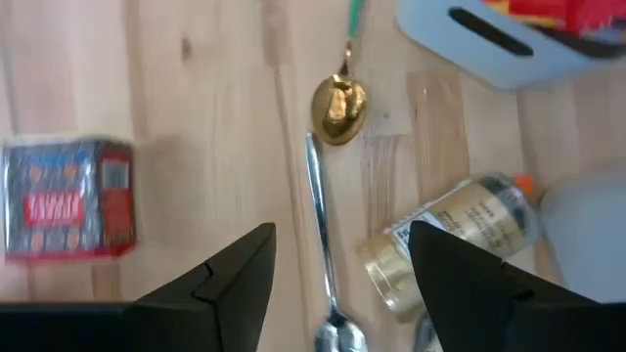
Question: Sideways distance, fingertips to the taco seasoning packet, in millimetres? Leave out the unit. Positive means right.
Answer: -172

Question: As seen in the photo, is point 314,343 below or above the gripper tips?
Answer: below

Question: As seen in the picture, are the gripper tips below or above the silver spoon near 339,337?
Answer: above

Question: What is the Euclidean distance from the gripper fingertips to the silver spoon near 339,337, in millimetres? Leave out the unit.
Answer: 159

